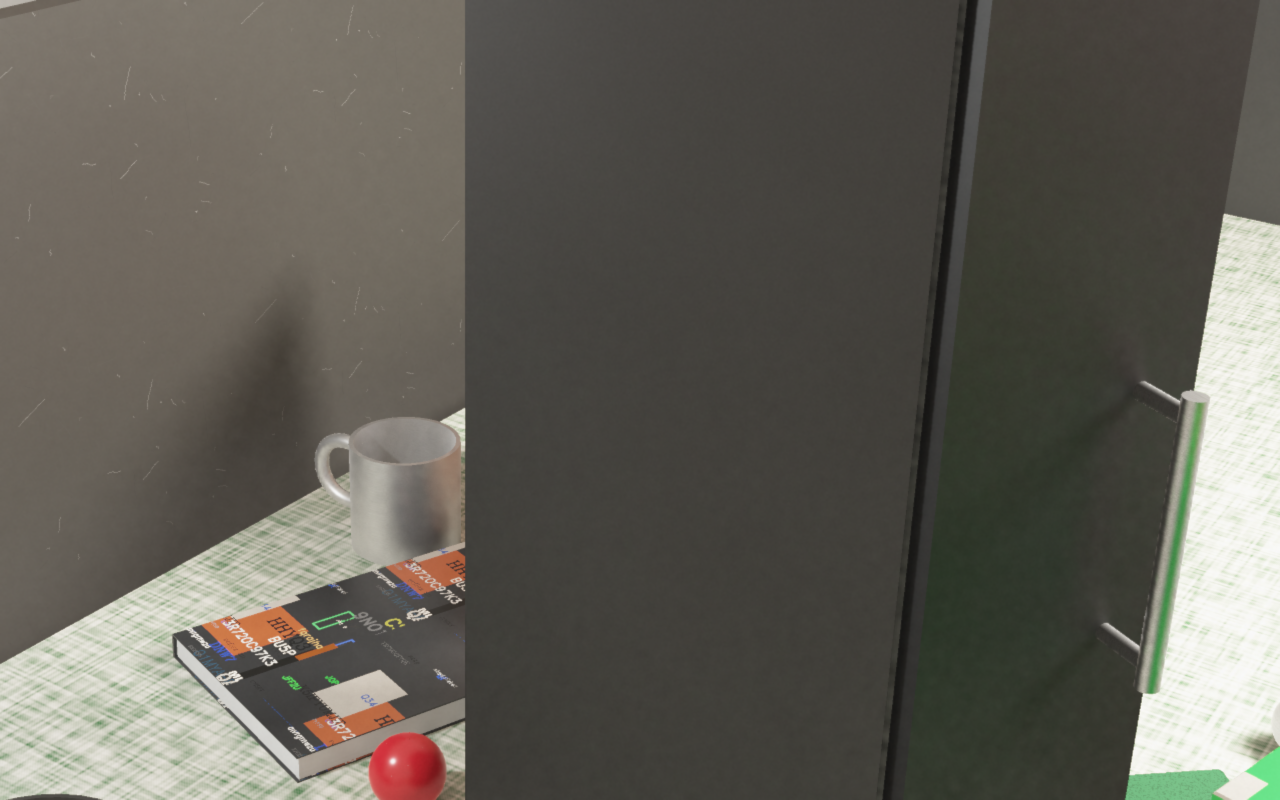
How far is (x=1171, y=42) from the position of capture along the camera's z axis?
72.5cm

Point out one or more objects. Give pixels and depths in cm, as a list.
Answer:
- ball [407, 768]: 106.6 cm
- mug [398, 493]: 131.1 cm

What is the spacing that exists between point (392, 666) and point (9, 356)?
317mm

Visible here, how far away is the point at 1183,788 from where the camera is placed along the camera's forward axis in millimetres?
1071

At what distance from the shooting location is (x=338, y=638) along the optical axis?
1217 mm

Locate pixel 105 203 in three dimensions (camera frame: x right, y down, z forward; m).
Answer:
(-0.347, -0.127, 1.287)

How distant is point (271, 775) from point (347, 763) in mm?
43

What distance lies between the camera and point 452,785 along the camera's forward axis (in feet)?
3.650

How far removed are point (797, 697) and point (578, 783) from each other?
0.412 ft

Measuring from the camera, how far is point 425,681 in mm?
1177

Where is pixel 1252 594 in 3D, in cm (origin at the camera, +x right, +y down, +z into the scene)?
(41.4, 13.2, 134.3)

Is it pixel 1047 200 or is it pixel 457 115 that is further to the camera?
pixel 457 115

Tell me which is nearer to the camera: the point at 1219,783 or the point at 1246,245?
the point at 1219,783

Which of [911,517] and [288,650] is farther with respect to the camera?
[288,650]

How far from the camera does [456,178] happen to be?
1607mm

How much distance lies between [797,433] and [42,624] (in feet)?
2.424

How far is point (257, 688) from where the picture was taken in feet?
3.817

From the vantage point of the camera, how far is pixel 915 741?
2.649 feet
